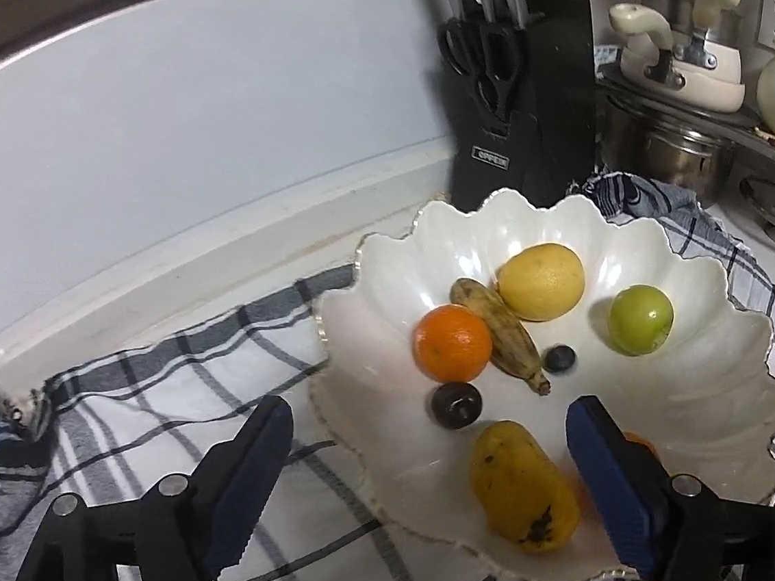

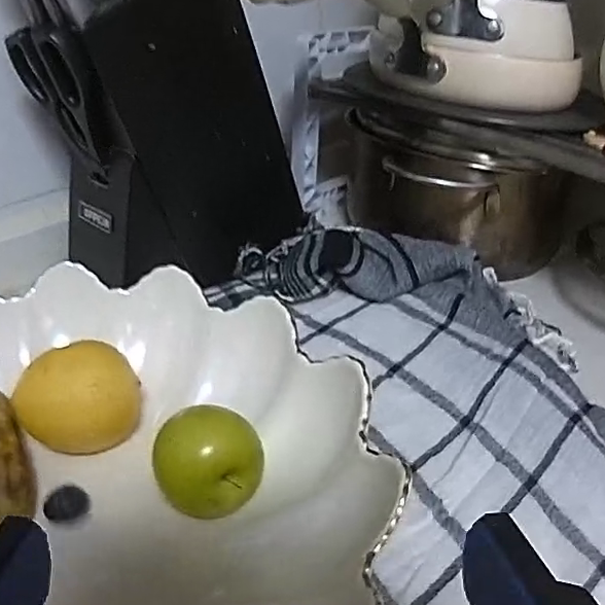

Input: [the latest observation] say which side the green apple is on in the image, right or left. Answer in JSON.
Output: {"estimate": "left"}
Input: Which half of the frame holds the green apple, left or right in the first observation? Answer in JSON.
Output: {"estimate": "right"}
